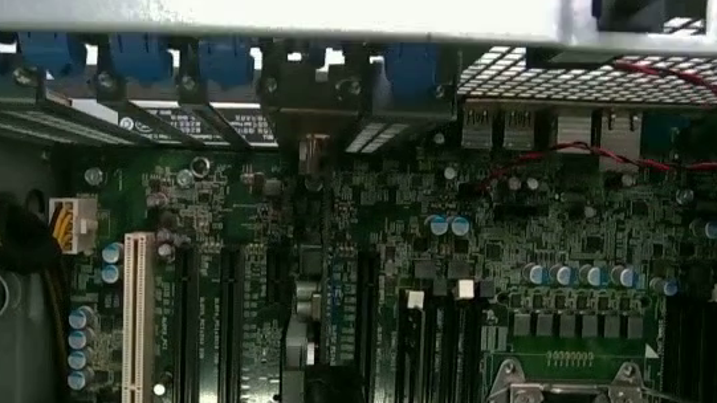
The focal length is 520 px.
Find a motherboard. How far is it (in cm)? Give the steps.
Pixel: (492, 290)
Endpoints: (73, 286), (665, 317)
Span in pixels = √((665 − 73)² + (317 − 286)²) = 593 px
Real span ≈ 27.3 cm
Depth = focal length × real span / span in pixels = 520 × 27.3 / 593 = 23.9 cm
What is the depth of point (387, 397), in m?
0.238
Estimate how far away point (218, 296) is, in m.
0.238
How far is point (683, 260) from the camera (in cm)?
23.9
